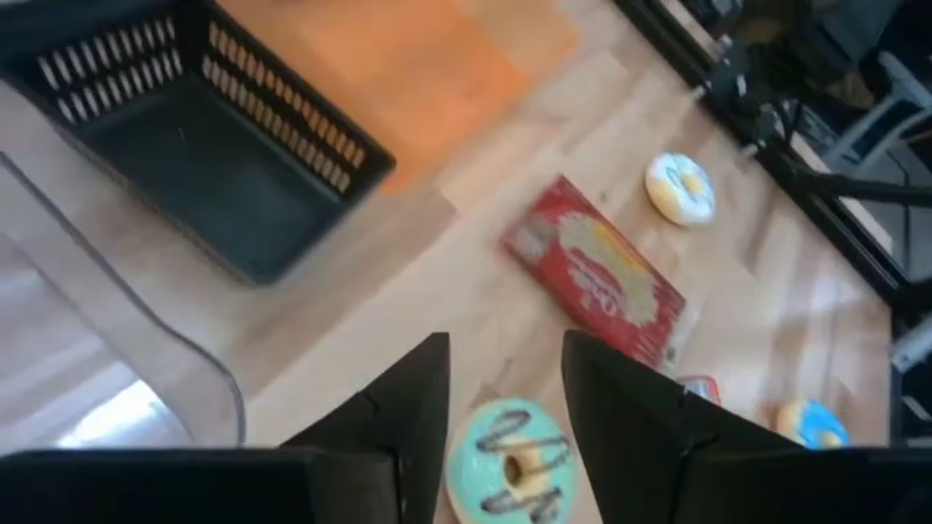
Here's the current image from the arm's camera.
the on-screen vertical direction for getting the red packet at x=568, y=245 to the black slotted basket at x=169, y=95 is up
In this picture, the black slotted basket at x=169, y=95 is positioned, with respect to the red packet, to the left.
